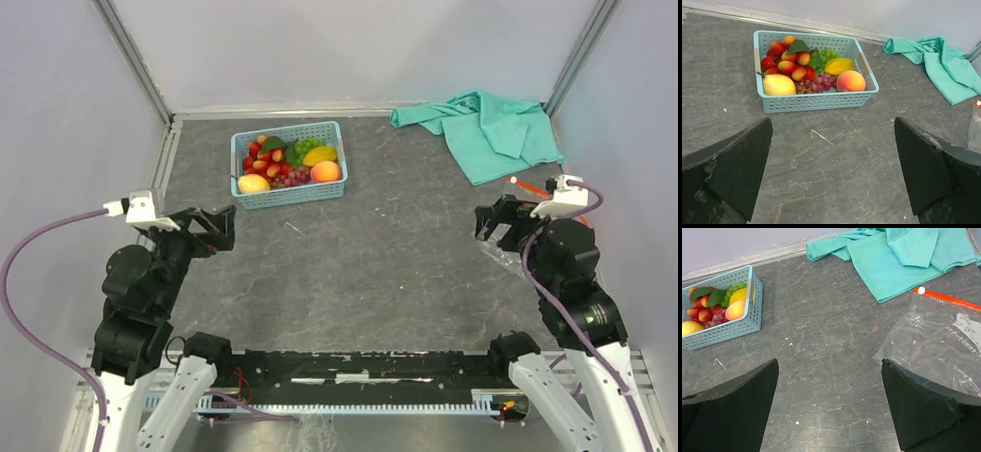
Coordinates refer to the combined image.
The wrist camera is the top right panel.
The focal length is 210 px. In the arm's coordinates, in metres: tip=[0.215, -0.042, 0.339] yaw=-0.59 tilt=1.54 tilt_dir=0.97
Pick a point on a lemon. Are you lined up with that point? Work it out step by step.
Lemon: pixel (779, 85)
Going straight down, the gripper lands at: (782, 206)
Gap right in the image ≈ -0.047 m
Gap up in the image ≈ 0.226 m
Image right, in the arm's axes = (cos(yaw), sin(yaw)) = (cos(-0.59), sin(-0.59)) = (0.831, -0.556)
Image up, in the arm's axes = (-sin(yaw), cos(yaw)) = (0.556, 0.831)
Move = gap right · image right + gap up · image up = -0.047 · (0.831, -0.556) + 0.226 · (0.556, 0.831) = (0.087, 0.214) m
Target = tip + move = (0.215, -0.042) + (0.087, 0.214) = (0.302, 0.172) m
Length of the move = √(0.087² + 0.214²) = 0.231 m
Lined up (within 0.02 m)? 0.231 ≥ 0.02, so no
